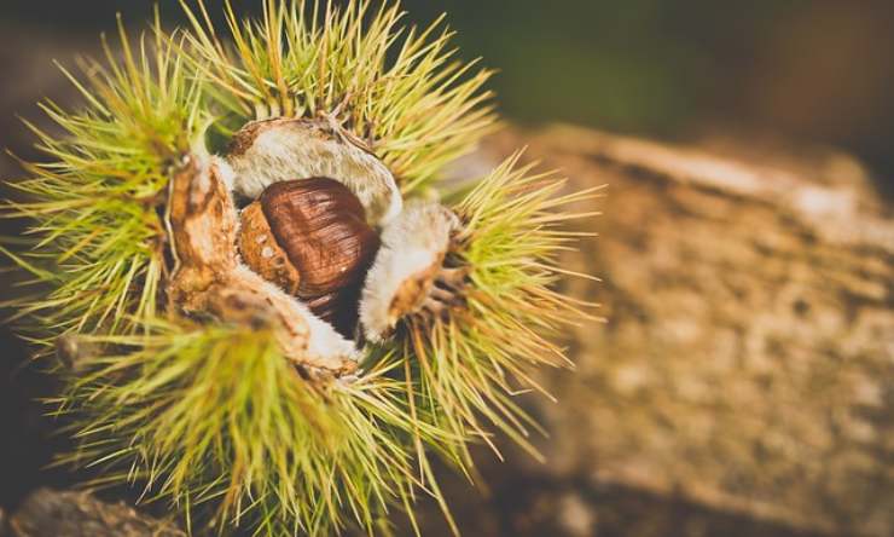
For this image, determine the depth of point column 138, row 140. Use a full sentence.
Looking through the camera, point column 138, row 140 is about 11.1 centimeters away.

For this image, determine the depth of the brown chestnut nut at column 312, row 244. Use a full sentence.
Looking through the camera, the brown chestnut nut at column 312, row 244 is about 12.4 centimeters away.

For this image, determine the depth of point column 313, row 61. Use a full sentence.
Looking through the camera, point column 313, row 61 is about 12.3 centimeters away.

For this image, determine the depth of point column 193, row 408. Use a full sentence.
Looking through the camera, point column 193, row 408 is about 10.8 centimeters away.

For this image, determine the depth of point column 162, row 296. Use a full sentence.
Looking through the camera, point column 162, row 296 is about 11.6 centimeters away.

